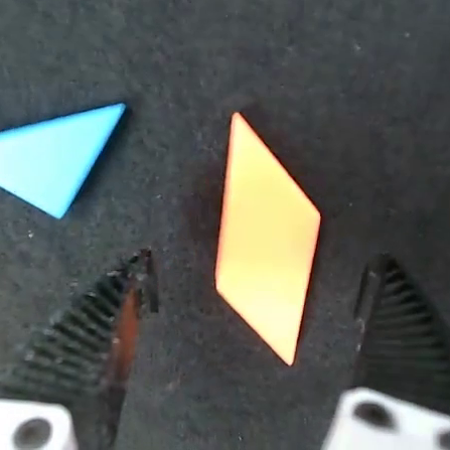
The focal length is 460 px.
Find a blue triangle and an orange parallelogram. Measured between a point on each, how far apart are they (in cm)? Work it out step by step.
Blue triangle: pixel (41, 152), depth ≈ 11.6 cm
Orange parallelogram: pixel (267, 237), depth ≈ 12.8 cm
Difference in the image plane ≈ 6.3 cm
Depth difference = 12.8 - 11.6 = 1.2 cm
Total distance = √(difference in the image plane² + depth difference²) = √(6.3² + 1.2²) = 6.4 cm
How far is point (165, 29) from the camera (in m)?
0.112
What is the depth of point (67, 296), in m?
0.141
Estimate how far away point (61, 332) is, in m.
0.096
